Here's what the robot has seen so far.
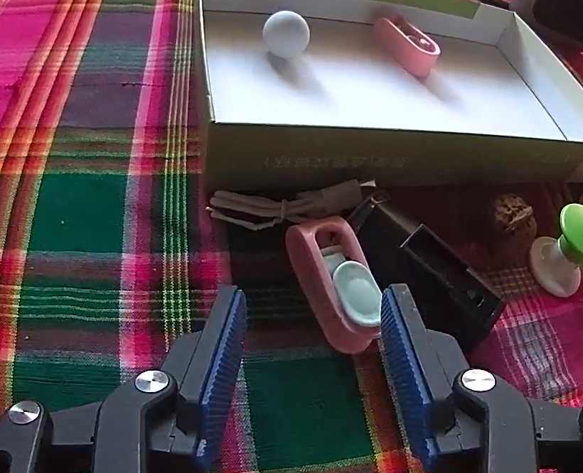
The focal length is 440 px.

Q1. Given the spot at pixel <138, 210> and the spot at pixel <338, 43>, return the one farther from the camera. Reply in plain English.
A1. Given the spot at pixel <138, 210> and the spot at pixel <338, 43>, the farther one from the lens is the spot at pixel <338, 43>.

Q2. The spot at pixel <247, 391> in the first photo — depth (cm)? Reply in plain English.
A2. Judging by eye, the spot at pixel <247, 391> in the first photo is 13.2 cm from the camera.

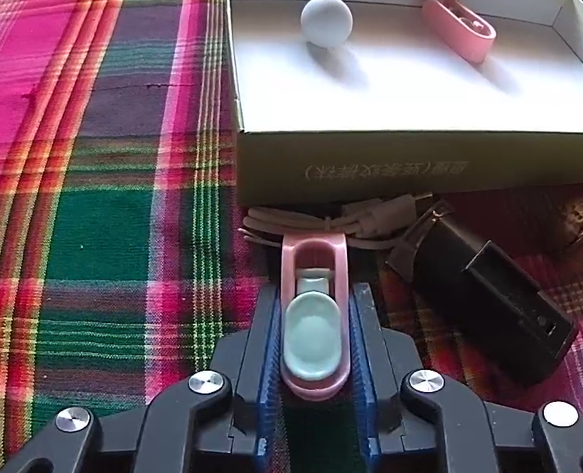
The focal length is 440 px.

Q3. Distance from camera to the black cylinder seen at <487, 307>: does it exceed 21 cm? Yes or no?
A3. no

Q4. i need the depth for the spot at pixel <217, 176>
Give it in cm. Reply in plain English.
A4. Seen from the camera, the spot at pixel <217, 176> lies at a depth of 15.9 cm.

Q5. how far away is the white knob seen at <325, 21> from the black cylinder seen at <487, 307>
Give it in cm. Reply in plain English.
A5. The real-world distance between the black cylinder seen at <487, 307> and the white knob seen at <325, 21> is approximately 14.7 cm.

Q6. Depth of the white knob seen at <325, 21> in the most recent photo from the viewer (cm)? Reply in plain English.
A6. The camera sees the white knob seen at <325, 21> in the most recent photo at a depth of 18.9 cm.

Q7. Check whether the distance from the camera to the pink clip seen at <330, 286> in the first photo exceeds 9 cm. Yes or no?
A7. yes

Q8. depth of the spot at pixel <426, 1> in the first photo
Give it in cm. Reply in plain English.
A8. The camera's distance to the spot at pixel <426, 1> in the first photo comes out to 26.1 cm.

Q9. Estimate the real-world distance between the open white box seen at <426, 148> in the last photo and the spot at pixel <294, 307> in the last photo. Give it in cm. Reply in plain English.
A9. The Euclidean distance from the open white box seen at <426, 148> in the last photo to the spot at pixel <294, 307> in the last photo measures 6.9 cm.

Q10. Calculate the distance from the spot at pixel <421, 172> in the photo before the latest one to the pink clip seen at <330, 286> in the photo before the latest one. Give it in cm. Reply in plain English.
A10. distance from the spot at pixel <421, 172> in the photo before the latest one to the pink clip seen at <330, 286> in the photo before the latest one is roughly 7.7 cm

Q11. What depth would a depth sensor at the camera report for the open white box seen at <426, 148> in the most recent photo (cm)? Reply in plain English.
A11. The distance between the lens and the open white box seen at <426, 148> in the most recent photo is 13.6 cm.

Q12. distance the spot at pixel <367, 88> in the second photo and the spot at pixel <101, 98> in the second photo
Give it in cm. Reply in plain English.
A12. Measured in 3D, the distance from the spot at pixel <367, 88> in the second photo to the spot at pixel <101, 98> in the second photo is 12.1 cm.

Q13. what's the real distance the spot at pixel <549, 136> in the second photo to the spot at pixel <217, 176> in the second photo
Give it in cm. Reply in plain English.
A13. The direct distance between the spot at pixel <549, 136> in the second photo and the spot at pixel <217, 176> in the second photo works out to 12.5 cm.

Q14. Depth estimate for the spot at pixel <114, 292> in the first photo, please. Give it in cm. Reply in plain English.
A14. The spot at pixel <114, 292> in the first photo is at a depth of 14.0 cm.

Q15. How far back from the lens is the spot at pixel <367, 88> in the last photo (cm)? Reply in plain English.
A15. Relative to the camera, the spot at pixel <367, 88> in the last photo sits at a depth of 19.0 cm.

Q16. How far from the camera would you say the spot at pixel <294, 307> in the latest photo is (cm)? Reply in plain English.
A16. The distance between the lens and the spot at pixel <294, 307> in the latest photo is 10.7 cm.

